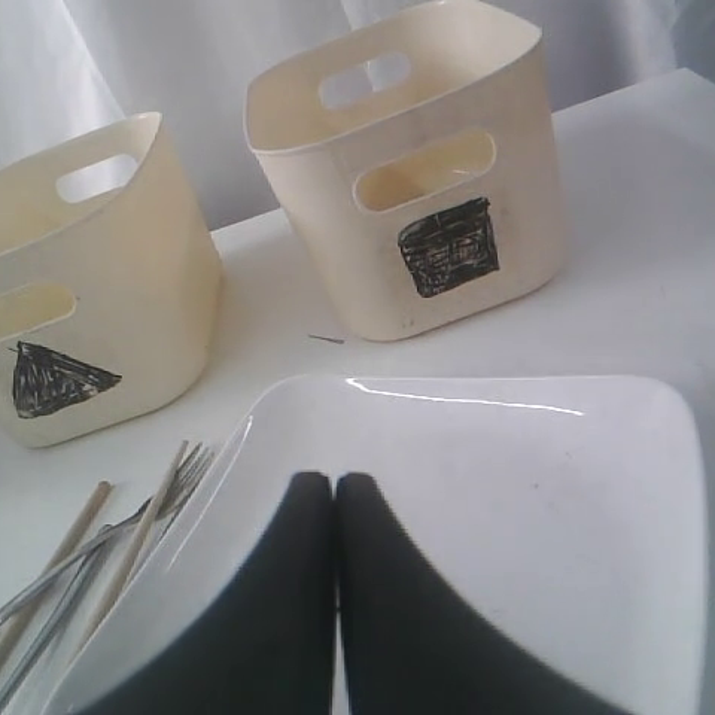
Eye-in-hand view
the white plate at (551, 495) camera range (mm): 322
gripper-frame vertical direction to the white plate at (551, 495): down
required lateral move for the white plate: right
